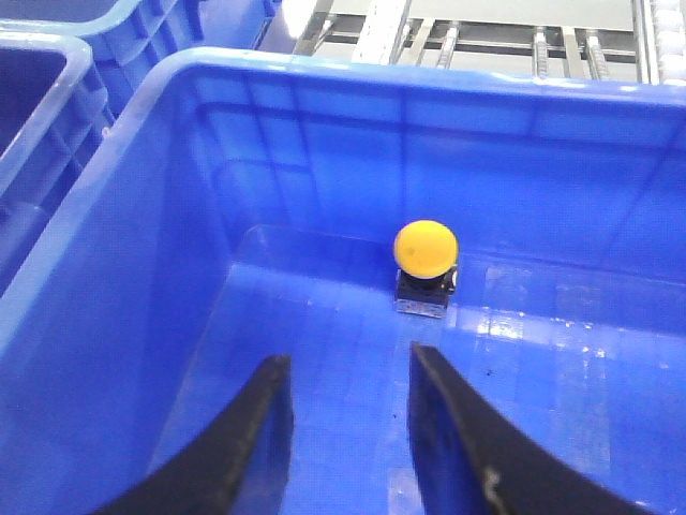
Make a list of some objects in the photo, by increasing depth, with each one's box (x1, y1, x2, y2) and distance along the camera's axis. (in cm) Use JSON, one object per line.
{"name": "blue plastic bin", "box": [0, 32, 111, 295], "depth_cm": 28.3}
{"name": "yellow ball", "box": [393, 220, 459, 279], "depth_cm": 30.8}
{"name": "blue plastic bin", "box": [0, 48, 686, 515], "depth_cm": 39.7}

